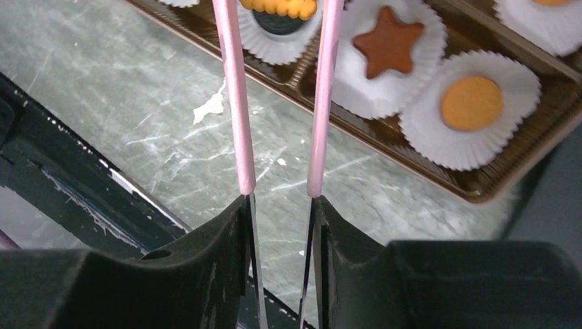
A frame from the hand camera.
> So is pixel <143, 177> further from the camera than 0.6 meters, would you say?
no
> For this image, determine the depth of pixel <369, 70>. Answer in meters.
0.227 meters
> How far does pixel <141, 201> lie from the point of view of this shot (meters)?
0.324 meters
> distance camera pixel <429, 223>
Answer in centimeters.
28.2 centimeters
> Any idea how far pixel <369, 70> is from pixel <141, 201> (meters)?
0.269 meters
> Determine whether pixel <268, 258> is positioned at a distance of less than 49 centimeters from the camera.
yes
